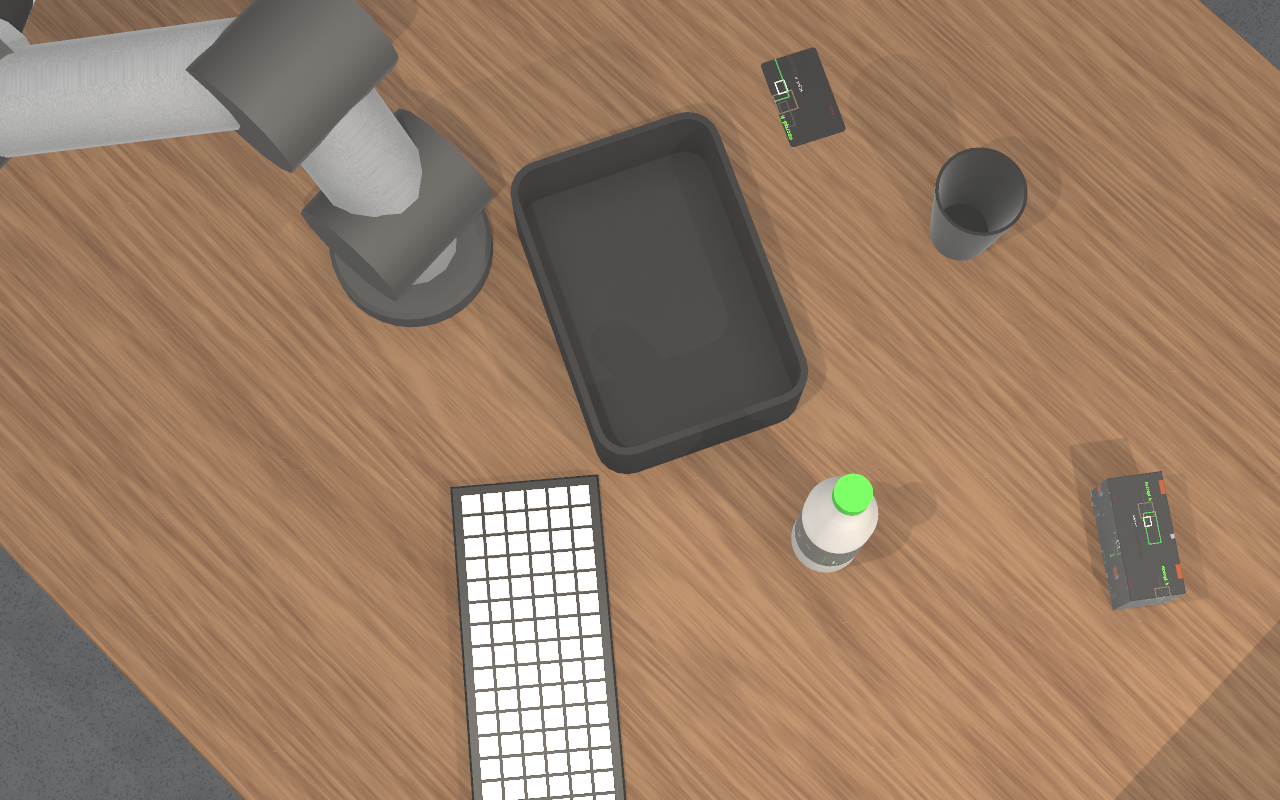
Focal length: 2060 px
- the spot at <1086, 373> camera depth: 1.83 m
- the bin @ <658, 292> camera depth: 1.85 m
- the spot at <1106, 675> camera depth: 1.78 m
- the keyboard @ <537, 641> camera depth: 1.77 m
- the cup @ <975, 202> camera depth: 1.85 m
- the bottle @ <835, 523> camera depth: 1.63 m
- camera range to the spot at <385, 91>: 1.89 m
